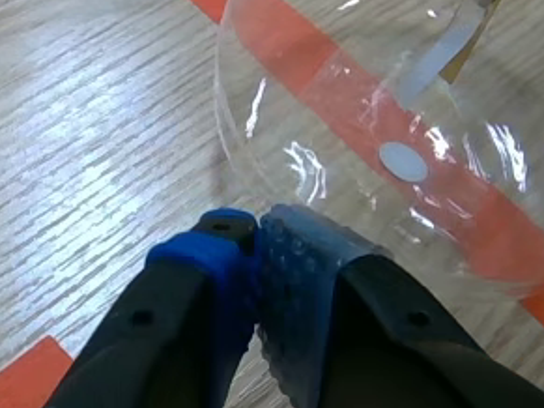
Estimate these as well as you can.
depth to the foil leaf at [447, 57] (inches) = 8
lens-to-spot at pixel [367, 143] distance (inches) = 7
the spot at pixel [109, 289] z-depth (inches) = 6
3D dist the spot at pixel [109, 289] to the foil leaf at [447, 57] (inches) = 4
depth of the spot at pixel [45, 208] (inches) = 6
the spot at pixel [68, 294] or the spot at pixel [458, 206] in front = spot at pixel [68, 294]
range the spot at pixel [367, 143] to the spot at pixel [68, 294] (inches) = 3
